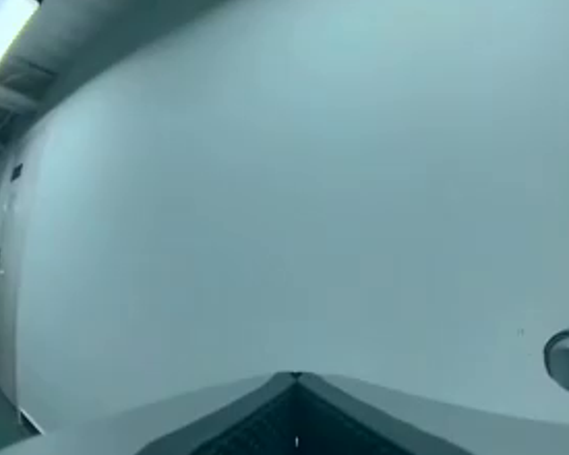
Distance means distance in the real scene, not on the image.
**Can you estimate how far the spot at pixel [313, 197] is from the spot at pixel [25, 253]? Tell me briefly.**
Looks like 215.7 cm.

**What's the depth to the spot at pixel [313, 197]? Tell me briefly.**
I'd estimate 77.1 cm.

**Is the spot at pixel [25, 253] located more distant from the camera compared to the spot at pixel [50, 253]?**
yes

**Can you measure the spot at pixel [261, 329] to the spot at pixel [495, 377]? Tell me briefly.**
About 54.4 cm.

**In this picture, how far from the camera is the spot at pixel [261, 329]? Tell me briefly.**
The depth is 78.2 cm.

**Is the camera closer to the spot at pixel [307, 253] than to the spot at pixel [489, 207]?**
no

**Give the 3D distance separating the spot at pixel [489, 207] and the spot at pixel [50, 253]. Tell me briefly.**
That's roughly 202.8 cm.

**Are the camera and the spot at pixel [495, 377] more than 20 cm apart?**
yes

